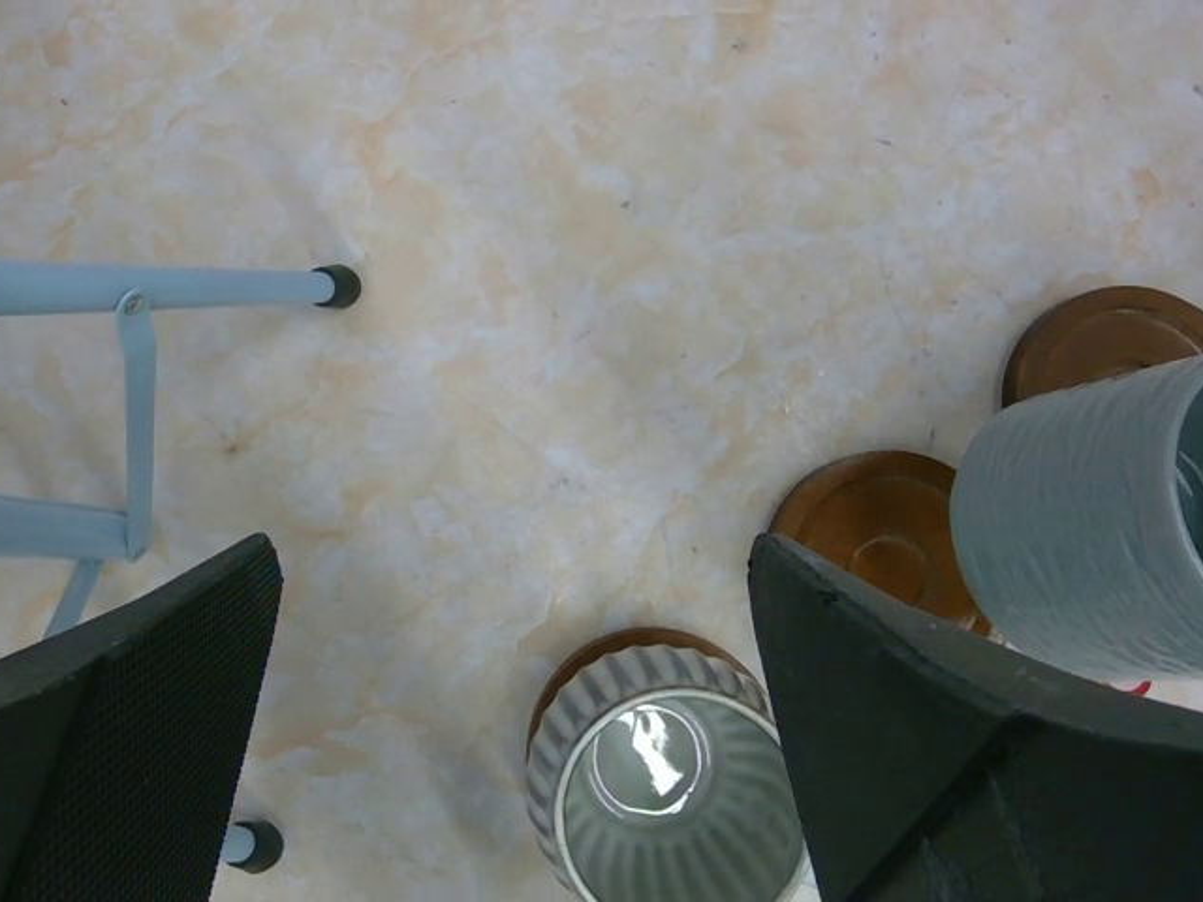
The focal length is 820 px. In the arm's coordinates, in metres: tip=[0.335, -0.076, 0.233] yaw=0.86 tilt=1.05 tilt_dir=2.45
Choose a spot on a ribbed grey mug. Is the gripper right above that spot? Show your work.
Ribbed grey mug: at (1123, 508)
Spot straight below the gripper: (527, 583)
Error right in the picture ≈ 0.165 m
Error up in the picture ≈ 0.017 m
Picture right, in the arm's axes = (cos(yaw), sin(yaw)) = (cos(0.86), sin(0.86)) = (0.652, 0.758)
Picture up, in the arm's axes = (-sin(yaw), cos(yaw)) = (-0.758, 0.652)
Move = error right × picture right + error up × picture up = 0.165 × (0.652, 0.758) + 0.017 × (-0.758, 0.652) = (0.095, 0.136) m
New position = tip + move = (0.335, -0.076) + (0.095, 0.136) = (0.430, 0.060) m
Length of the move = √(0.095² + 0.136²) = 0.166 m
Lined up (within 0.02 m)? 0.166 ≥ 0.02, so no
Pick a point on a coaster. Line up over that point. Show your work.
Coaster: at (1117, 329)
Spot straight below the gripper: (527, 583)
Error right in the picture ≈ 0.268 m
Error up in the picture ≈ 0.113 m
Picture right, in the arm's axes = (cos(yaw), sin(yaw)) = (cos(0.86), sin(0.86)) = (0.652, 0.758)
Picture up, in the arm's axes = (-sin(yaw), cos(yaw)) = (-0.758, 0.652)
Move = error right × picture right + error up × picture up = 0.268 × (0.652, 0.758) + 0.113 × (-0.758, 0.652) = (0.089, 0.277) m
New position = tip + move = (0.335, -0.076) + (0.089, 0.277) = (0.424, 0.201) m
Length of the move = √(0.089² + 0.277²) = 0.291 m
Lined up before the move (within 0.02 m)? 0.291 ≥ 0.02, so no
